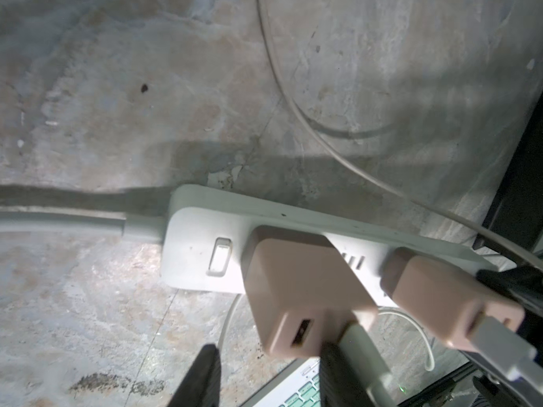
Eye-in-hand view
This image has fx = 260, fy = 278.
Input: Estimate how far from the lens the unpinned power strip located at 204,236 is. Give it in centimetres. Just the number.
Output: 10.6
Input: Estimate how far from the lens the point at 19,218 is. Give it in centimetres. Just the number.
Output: 10.3
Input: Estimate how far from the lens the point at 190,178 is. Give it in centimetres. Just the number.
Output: 12.5
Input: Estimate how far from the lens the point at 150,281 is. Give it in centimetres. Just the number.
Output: 14.0
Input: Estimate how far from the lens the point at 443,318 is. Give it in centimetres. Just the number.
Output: 12.2
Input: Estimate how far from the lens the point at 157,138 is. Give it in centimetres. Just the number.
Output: 11.1
